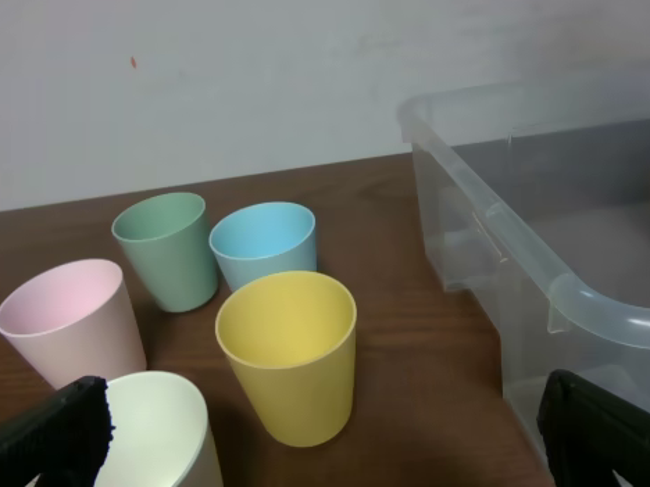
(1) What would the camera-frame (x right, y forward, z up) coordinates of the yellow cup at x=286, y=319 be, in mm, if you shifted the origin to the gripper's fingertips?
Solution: (-17, 189, -18)
